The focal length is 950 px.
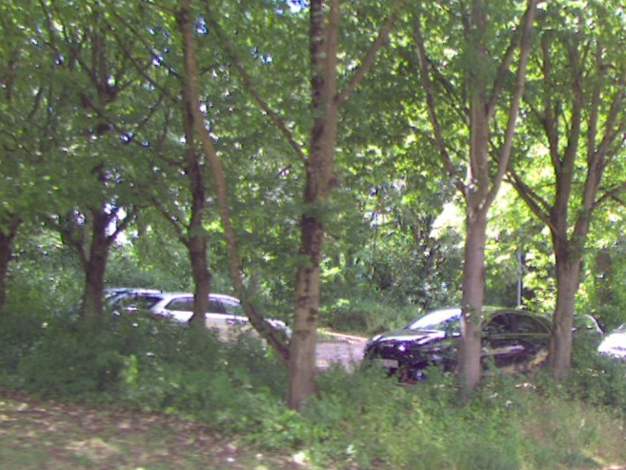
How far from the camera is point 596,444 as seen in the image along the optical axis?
10754mm

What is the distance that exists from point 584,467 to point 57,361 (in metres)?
6.17

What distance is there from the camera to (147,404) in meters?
9.69

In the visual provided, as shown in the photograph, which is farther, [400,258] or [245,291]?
[400,258]

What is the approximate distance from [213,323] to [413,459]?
6240mm

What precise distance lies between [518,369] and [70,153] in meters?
6.83

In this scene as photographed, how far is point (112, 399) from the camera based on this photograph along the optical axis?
1016 cm

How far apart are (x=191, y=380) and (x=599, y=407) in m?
5.13

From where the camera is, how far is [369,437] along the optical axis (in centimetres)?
897

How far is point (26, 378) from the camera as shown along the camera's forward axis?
11.3 metres

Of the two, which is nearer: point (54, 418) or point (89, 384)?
point (54, 418)

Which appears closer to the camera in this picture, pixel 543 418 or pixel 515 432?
pixel 515 432

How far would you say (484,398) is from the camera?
1124 cm

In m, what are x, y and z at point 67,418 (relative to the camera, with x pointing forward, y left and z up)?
(8.95, 2.39, -1.70)

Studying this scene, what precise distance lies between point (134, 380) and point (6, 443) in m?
2.23

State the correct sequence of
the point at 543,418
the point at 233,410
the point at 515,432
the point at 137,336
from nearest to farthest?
1. the point at 233,410
2. the point at 515,432
3. the point at 543,418
4. the point at 137,336

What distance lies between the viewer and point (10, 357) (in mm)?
12667

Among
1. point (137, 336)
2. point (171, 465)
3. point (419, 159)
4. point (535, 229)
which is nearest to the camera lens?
point (171, 465)

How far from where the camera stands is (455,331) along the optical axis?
1156 cm

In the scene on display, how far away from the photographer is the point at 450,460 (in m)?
8.94

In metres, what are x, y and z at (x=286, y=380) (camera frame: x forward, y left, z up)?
(10.42, 0.31, -1.56)

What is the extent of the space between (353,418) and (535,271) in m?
14.7

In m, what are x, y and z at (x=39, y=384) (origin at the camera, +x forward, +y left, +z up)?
(11.12, 3.29, -1.73)
